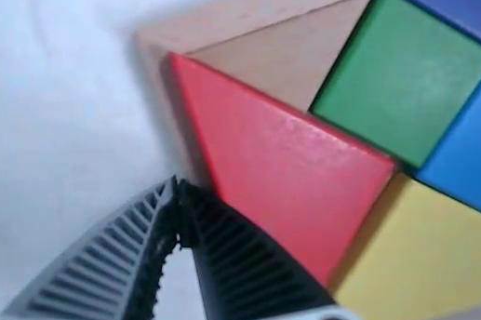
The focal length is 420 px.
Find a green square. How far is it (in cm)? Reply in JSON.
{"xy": [406, 72], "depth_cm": 11.1}
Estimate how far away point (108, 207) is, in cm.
12.4
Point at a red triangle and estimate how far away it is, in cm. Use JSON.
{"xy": [294, 174], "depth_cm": 12.0}
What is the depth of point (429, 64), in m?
0.111
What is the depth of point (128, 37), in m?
0.111
